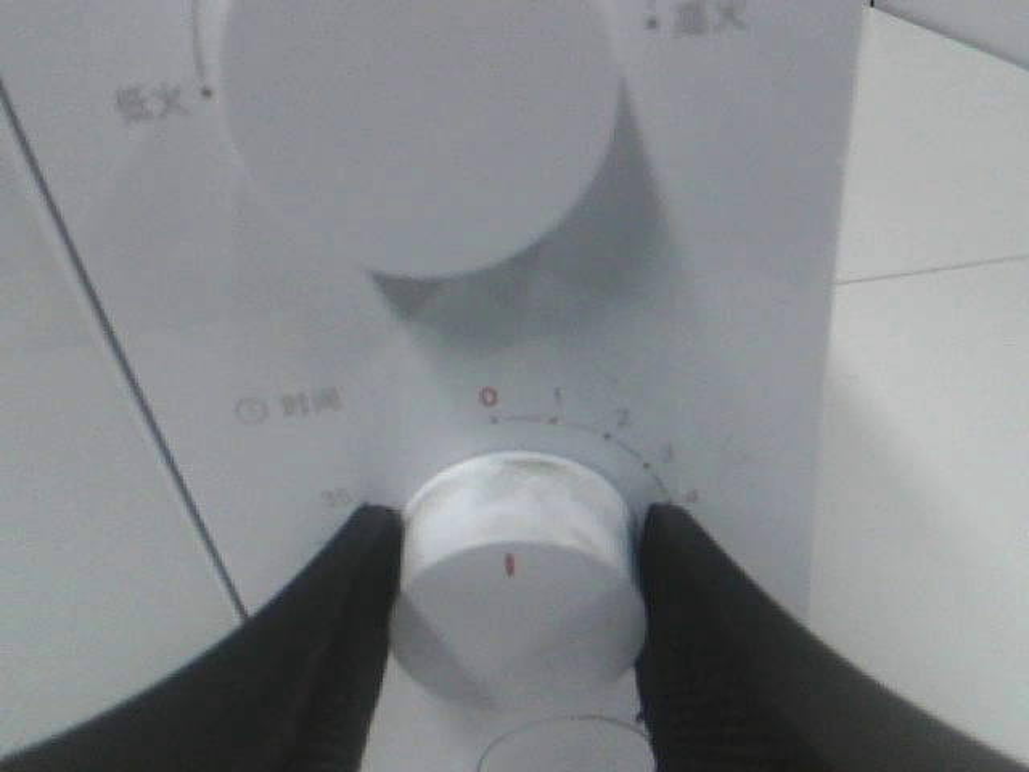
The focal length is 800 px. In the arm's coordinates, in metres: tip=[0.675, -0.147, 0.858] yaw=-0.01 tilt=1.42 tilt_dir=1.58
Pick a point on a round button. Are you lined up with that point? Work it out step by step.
Round button: pixel (420, 137)
Where the gripper would land if it went straight down: (516, 566)
Error right in the picture ≈ -0.001 m
Error up in the picture ≈ -0.020 m (measured parallel to the ground, though from here the point appears above the landing spot)
Picture right, in the arm's axes = (cos(yaw), sin(yaw)) = (cos(-0.01), sin(-0.01)) = (1.000, -0.010)
Picture up, in the arm's axes = (-sin(yaw), cos(yaw)) = (0.010, 1.000)
Move = error right * picture right + error up * picture up = -0.001 * (1.000, -0.010) + (-0.020) * (0.010, 1.000) = (-0.001, -0.020) m
Target = tip + move = (0.675, -0.147) + (-0.001, -0.020) = (0.674, -0.167) m
Distance to move = sqrt((-0.001)^2 + (-0.020)^2) = 0.02002 m
Lined up (within 0.02 m)? 0.02002 >= 0.02, so no
